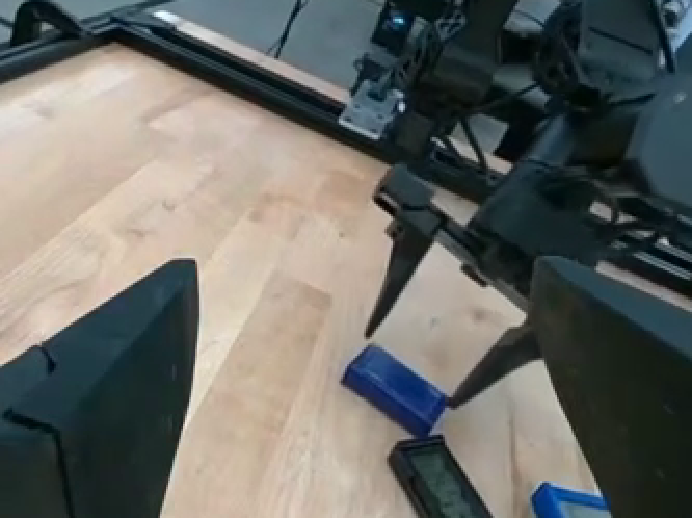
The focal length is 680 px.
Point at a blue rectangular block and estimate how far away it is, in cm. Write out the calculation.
Position in the image: (381, 377)
Edges: (354, 360), (435, 419)
Size in pixels = sqrt((435 - 354)**2 + (419 - 360)**2) = 100 px
Physical size ~ 5.9 cm
Distance from the camera = focal length * physical size / size in pixels = 680 * 5.9 / 100 = 40.1 cm
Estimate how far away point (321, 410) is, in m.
0.395
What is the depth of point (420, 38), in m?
0.729
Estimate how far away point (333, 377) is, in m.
0.423
